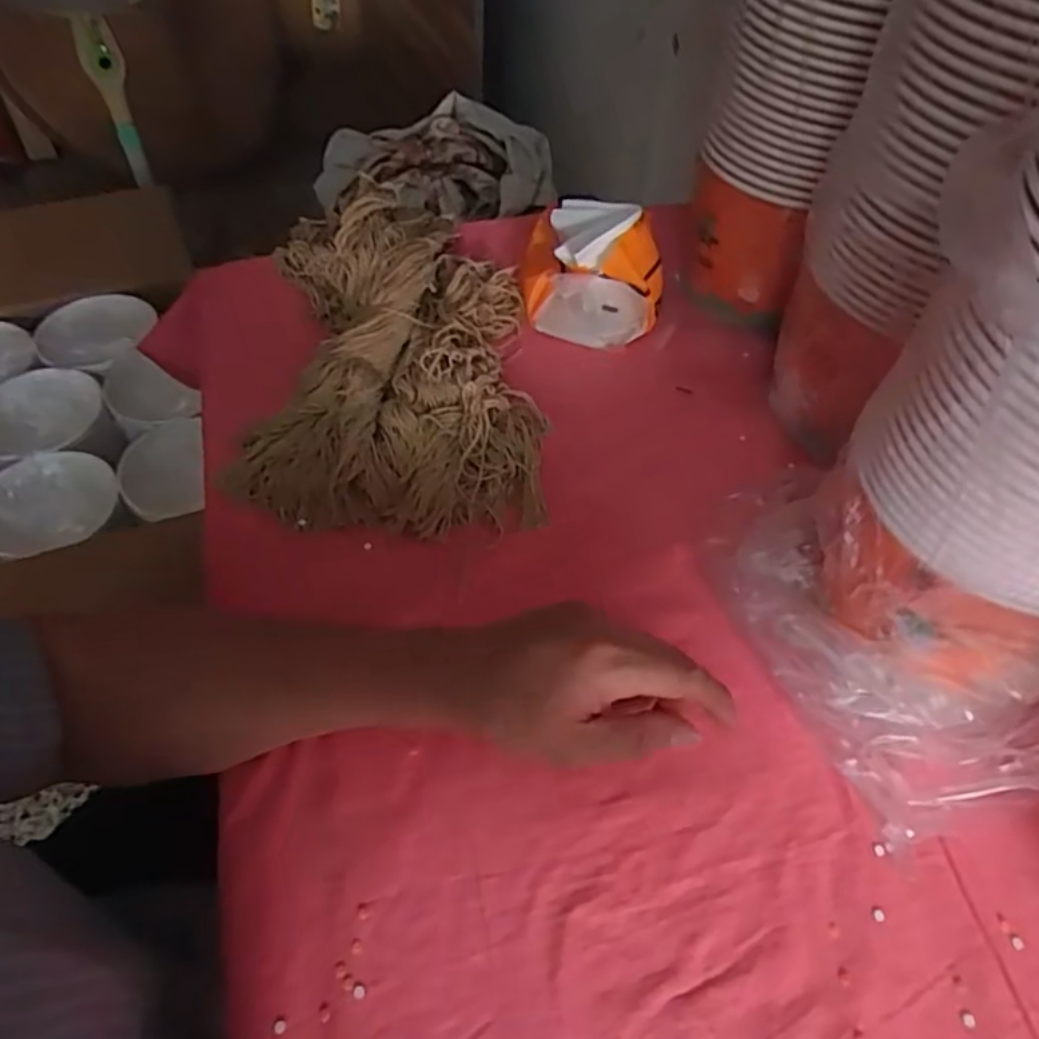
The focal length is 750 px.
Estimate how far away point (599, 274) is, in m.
0.620
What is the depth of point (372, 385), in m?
0.584
